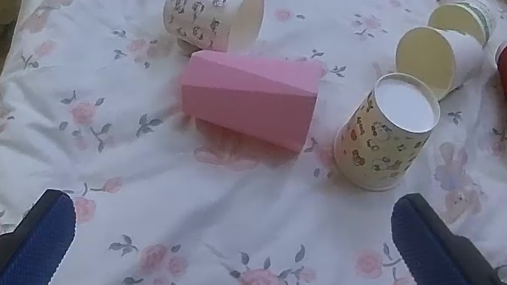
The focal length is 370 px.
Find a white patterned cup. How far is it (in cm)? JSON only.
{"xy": [215, 17], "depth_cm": 29.4}
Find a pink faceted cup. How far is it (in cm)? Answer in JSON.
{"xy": [248, 99], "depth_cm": 25.5}
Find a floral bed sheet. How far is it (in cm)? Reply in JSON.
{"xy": [206, 263], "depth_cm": 21.9}
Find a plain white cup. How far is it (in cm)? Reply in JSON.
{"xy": [439, 60], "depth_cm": 29.5}
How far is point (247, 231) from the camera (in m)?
0.235
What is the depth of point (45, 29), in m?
0.316
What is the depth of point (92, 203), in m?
0.234
